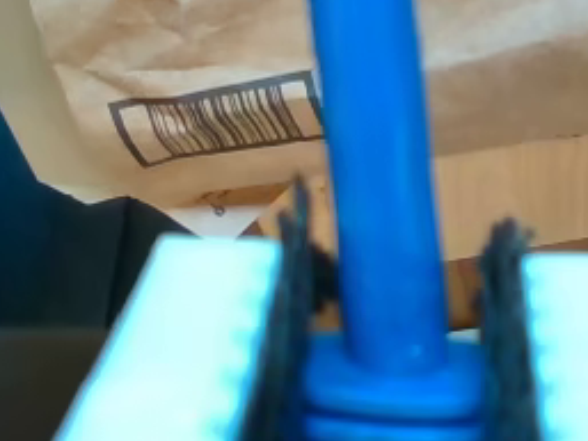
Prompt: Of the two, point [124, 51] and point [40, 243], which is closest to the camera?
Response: point [124, 51]

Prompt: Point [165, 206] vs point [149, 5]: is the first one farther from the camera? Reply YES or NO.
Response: YES

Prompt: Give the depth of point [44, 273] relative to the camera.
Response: 119.9 centimetres

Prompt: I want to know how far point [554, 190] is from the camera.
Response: 69.9 centimetres

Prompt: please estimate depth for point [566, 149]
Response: 67.0 centimetres

